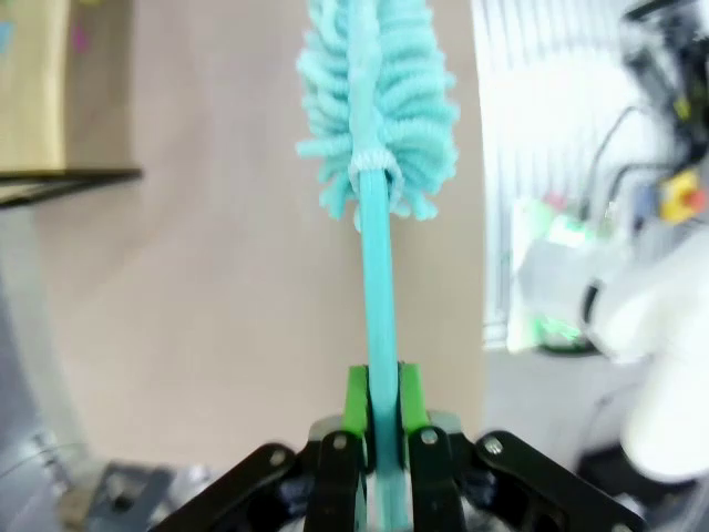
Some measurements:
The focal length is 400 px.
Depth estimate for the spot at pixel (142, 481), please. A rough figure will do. Close to 56 in.
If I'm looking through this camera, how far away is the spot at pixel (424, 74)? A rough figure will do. Approximately 5 in.
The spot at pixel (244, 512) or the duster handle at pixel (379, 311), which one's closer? Closer: the spot at pixel (244, 512)
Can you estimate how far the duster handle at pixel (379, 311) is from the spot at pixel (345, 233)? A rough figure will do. 13 in or so.
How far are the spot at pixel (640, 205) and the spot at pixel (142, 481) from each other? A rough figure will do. The distance is about 78 in.
